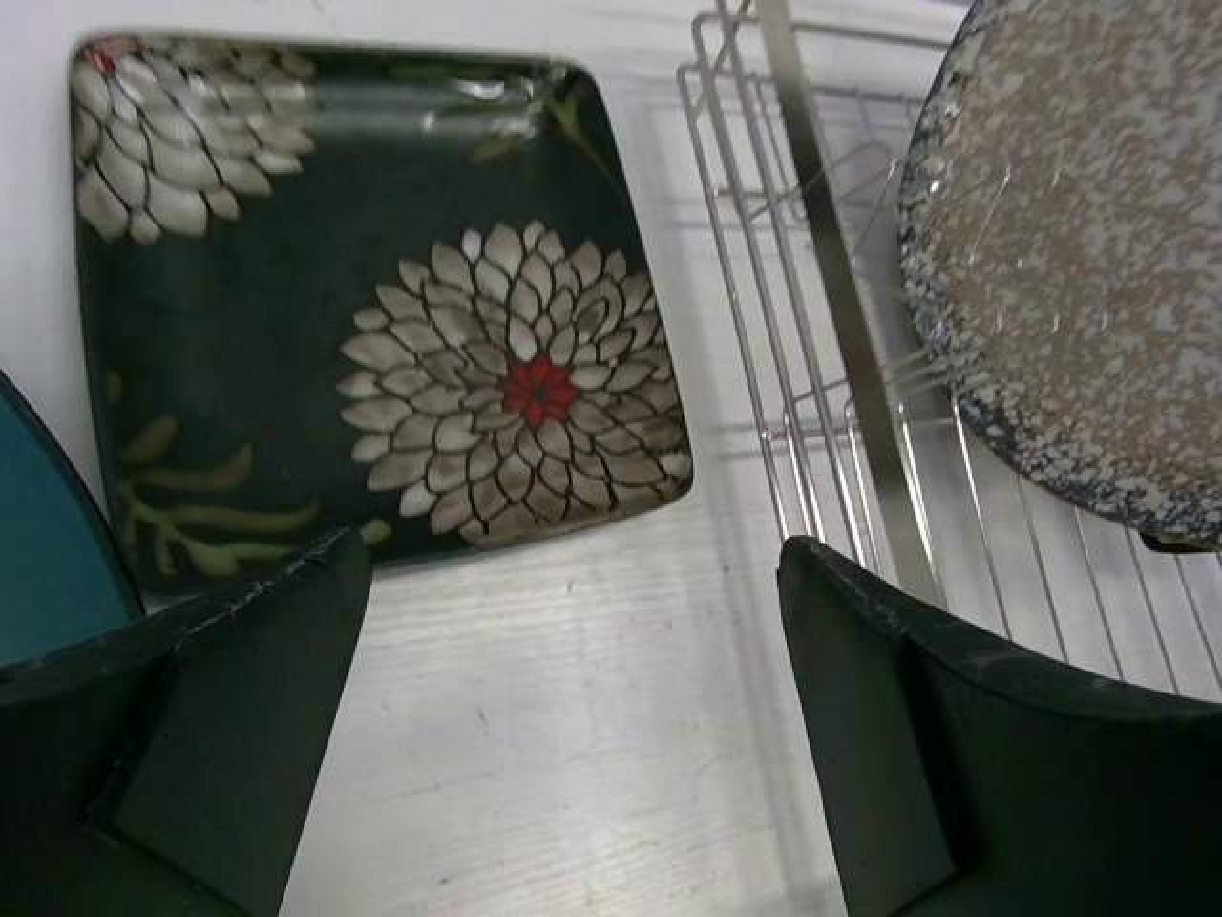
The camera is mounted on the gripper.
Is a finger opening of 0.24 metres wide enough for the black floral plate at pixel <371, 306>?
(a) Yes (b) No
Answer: a
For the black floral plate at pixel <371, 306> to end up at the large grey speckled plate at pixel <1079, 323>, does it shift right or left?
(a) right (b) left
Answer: a
